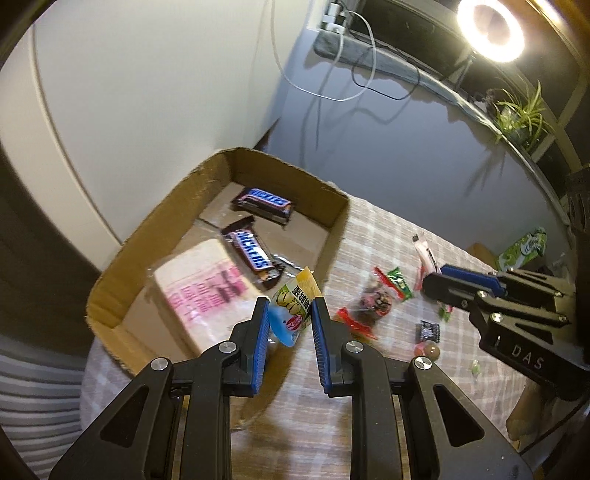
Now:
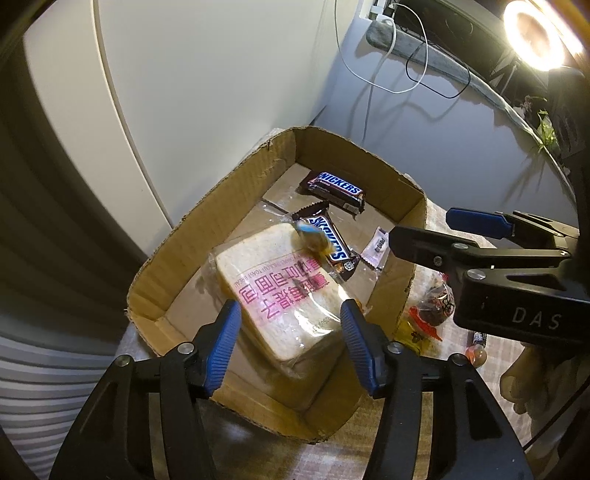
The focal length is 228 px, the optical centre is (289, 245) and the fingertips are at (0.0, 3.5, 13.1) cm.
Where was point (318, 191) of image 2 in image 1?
[248, 207]
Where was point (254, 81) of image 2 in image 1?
[187, 110]
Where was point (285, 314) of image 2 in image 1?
[205, 316]
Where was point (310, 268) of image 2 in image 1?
[232, 276]
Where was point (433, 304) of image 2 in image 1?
[364, 304]
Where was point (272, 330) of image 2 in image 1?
[198, 331]
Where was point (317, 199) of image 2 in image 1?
[247, 214]
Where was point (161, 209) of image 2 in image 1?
[111, 233]
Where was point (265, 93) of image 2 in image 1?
[201, 119]
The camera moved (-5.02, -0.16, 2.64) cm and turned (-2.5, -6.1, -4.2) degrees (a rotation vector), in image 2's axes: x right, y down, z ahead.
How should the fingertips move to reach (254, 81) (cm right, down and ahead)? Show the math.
Match in image 1: (187, 110)
Lens distortion: too large to triangulate
Depth ~ 20.5 cm
Right of the camera ~ -3.9 cm
Down from the camera ~ -18.5 cm
Offset = (right, down, depth) - fingertips = (-3.9, -18.5, 20.5) - (0.0, 3.5, 13.1) = (-3.9, -22.0, 7.4) cm
Between the fingers? no
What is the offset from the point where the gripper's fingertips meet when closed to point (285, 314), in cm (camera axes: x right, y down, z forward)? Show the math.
Match in image 1: (205, 316)
Lens distortion: too large to triangulate
Depth ~ 16.0 cm
Right of the camera = (x - centre x) * depth / focal length = (285 - 289) * 16.0 / 228 = -0.3 cm
Down from the camera = (y - centre y) * depth / focal length = (314 - 245) * 16.0 / 228 = 4.8 cm
Offset = (right, down, depth) - fingertips = (-0.3, 4.8, 16.0) - (0.0, 3.5, 13.1) = (-0.3, 1.3, 2.9) cm
Between the fingers? no
